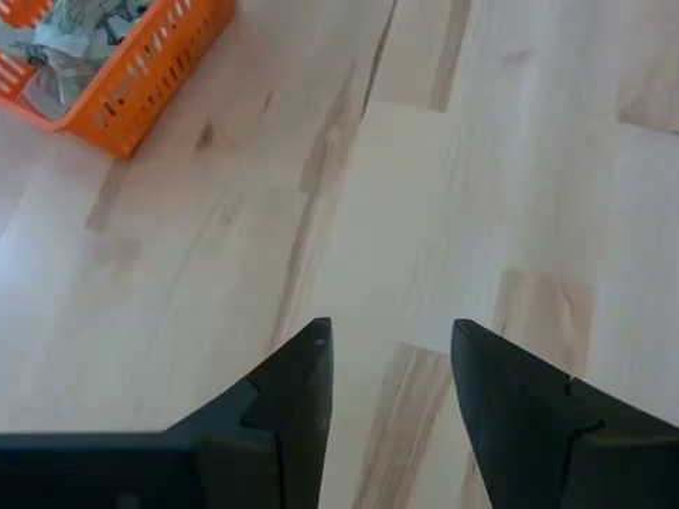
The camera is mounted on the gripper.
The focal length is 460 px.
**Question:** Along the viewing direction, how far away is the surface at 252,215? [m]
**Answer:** The surface at 252,215 sits about 0.241 meters away.

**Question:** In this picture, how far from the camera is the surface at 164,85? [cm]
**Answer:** The camera is 25.4 centimeters from the surface at 164,85.

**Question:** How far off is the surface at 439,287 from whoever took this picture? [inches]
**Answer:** Estimated at 8.6 inches.

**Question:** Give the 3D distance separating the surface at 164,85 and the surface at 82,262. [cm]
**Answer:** That's roughly 10.5 centimeters.

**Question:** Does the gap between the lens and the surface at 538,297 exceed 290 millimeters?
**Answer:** No.

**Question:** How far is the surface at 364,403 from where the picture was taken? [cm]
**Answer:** Roughly 20.7 centimeters.

